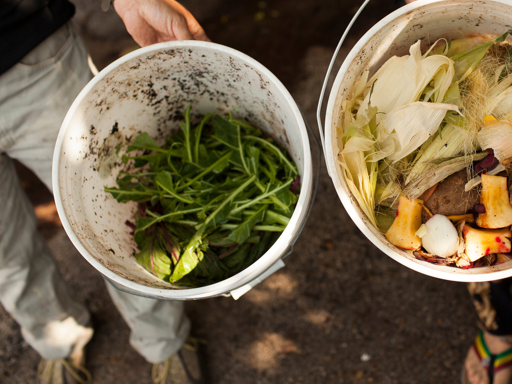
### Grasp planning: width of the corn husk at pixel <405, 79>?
5.6 centimetres

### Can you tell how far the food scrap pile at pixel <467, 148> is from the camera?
55.1 centimetres

